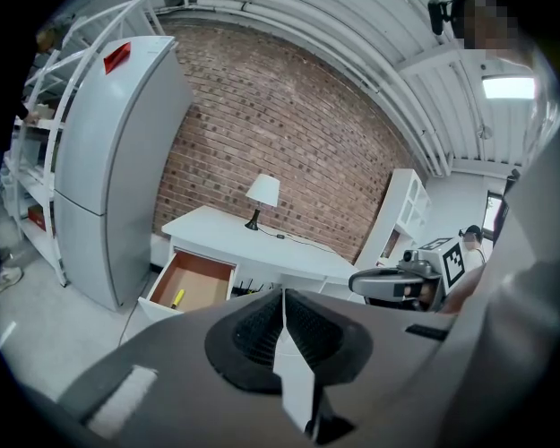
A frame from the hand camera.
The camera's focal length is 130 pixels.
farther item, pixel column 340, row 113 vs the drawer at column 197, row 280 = pixel column 340, row 113
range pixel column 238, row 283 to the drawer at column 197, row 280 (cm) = 63.1
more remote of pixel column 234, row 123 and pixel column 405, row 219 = pixel column 405, row 219
